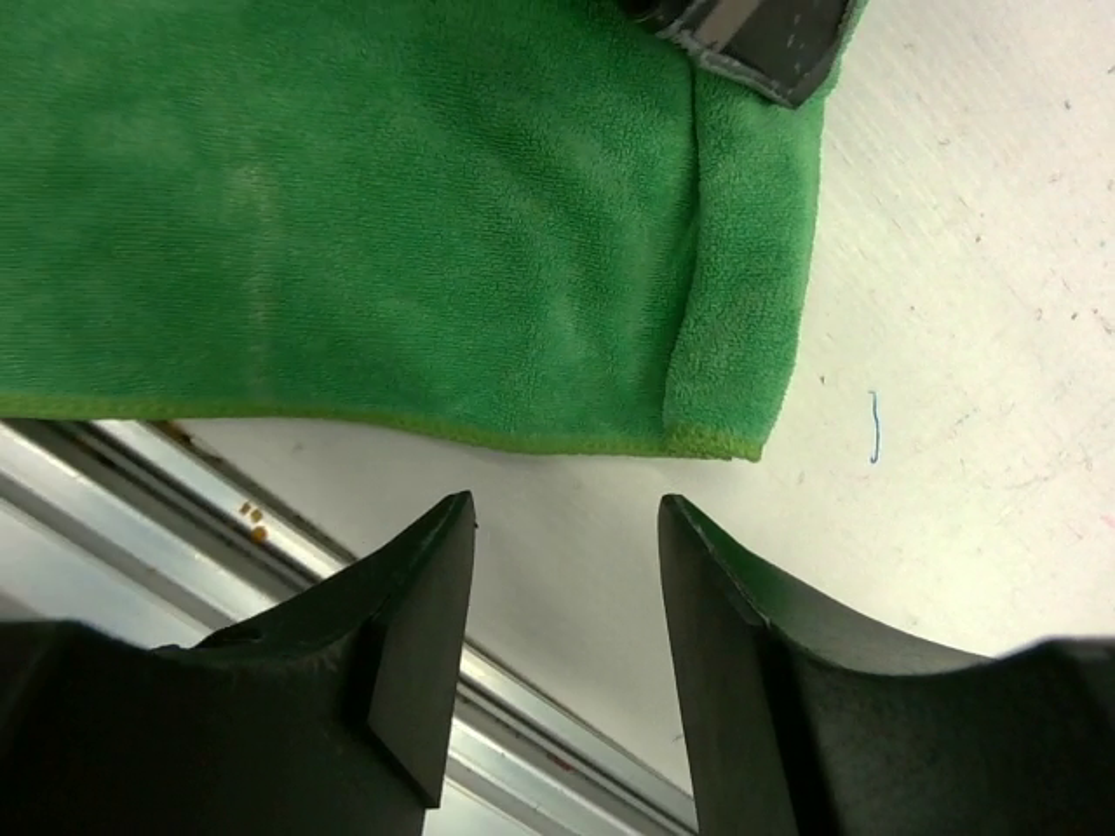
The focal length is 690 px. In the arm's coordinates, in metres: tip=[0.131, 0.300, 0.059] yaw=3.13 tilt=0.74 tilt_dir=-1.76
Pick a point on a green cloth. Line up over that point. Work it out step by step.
Green cloth: pixel (481, 222)
Spot straight below the gripper: (535, 461)
Offset right in the image: about -0.016 m
Offset up in the image: about 0.067 m
Image right, in the arm's axes = (cos(yaw), sin(yaw)) = (cos(3.13), sin(3.13)) = (-1.000, 0.012)
Image up, in the arm's axes = (-sin(yaw), cos(yaw)) = (-0.012, -1.000)
Move = offset right * image right + offset up * image up = -0.016 * (-1.000, 0.012) + 0.067 * (-0.012, -1.000) = (0.015, -0.067) m
Target = tip + move = (0.131, 0.300) + (0.015, -0.067) = (0.146, 0.233) m
Distance to move = sqrt(0.015^2 + (-0.067)^2) = 0.069 m
Lined up before the move (within 0.02 m)? 0.069 >= 0.02, so no
